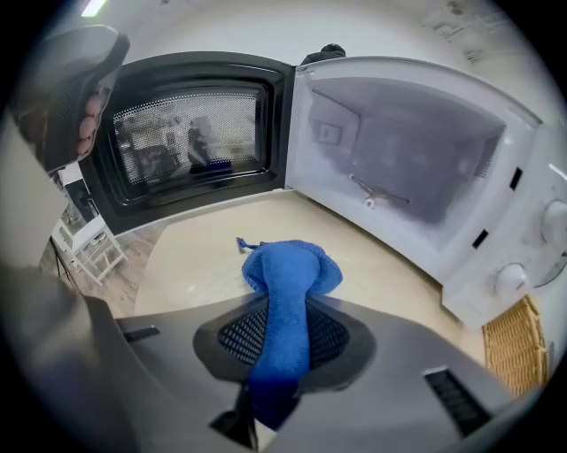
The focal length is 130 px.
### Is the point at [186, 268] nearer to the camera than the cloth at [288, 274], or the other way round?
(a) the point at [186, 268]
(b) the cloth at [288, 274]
b

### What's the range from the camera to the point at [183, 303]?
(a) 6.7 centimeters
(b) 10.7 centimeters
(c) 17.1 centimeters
b

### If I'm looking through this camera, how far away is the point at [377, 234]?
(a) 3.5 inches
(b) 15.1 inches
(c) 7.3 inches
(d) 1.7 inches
c

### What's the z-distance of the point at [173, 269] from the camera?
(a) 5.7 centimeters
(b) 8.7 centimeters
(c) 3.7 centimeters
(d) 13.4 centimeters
d

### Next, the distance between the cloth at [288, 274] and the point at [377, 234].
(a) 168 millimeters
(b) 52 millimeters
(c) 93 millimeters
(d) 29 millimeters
a

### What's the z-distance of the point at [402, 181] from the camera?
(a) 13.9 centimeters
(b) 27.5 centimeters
b

